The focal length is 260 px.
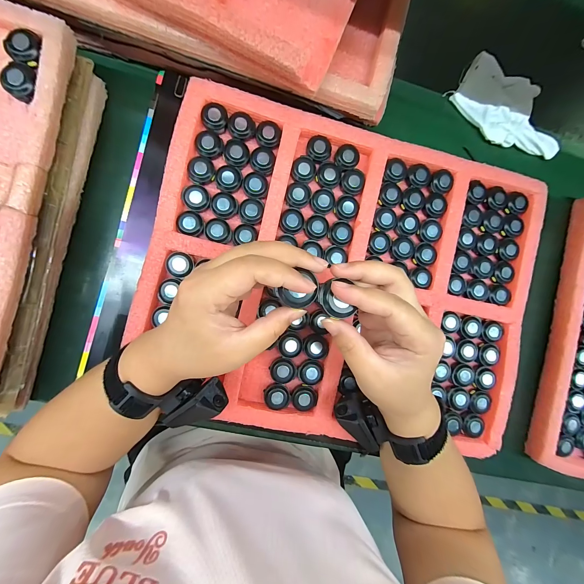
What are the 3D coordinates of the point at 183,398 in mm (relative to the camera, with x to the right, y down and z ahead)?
(-95, 94, 227)

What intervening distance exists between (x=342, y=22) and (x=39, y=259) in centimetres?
38.8

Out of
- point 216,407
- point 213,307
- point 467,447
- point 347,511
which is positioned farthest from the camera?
point 467,447

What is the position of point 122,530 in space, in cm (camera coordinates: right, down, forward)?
(-13.4, 18.9, 20.5)

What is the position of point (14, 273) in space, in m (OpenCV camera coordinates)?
(-0.252, -0.016, 0.236)

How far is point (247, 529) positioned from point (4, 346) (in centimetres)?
27.7

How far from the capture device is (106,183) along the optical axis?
1.065 feet

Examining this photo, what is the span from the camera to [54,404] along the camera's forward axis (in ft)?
0.784

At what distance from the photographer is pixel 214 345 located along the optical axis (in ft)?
0.544

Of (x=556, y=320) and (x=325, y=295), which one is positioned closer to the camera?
(x=325, y=295)

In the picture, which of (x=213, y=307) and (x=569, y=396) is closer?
(x=213, y=307)

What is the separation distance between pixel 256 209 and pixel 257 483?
28.4 cm

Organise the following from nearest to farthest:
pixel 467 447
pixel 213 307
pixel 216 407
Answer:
pixel 213 307 → pixel 216 407 → pixel 467 447

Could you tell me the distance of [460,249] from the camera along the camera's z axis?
333mm

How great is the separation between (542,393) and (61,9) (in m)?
0.728

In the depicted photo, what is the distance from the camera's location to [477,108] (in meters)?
0.371

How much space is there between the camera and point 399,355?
18.3 centimetres

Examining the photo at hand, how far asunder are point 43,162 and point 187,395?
0.840ft

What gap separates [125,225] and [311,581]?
1.247 ft

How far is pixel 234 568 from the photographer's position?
0.614ft

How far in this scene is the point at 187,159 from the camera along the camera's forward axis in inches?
11.29

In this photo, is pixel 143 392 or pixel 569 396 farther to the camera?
pixel 569 396

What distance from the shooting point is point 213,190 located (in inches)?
11.98
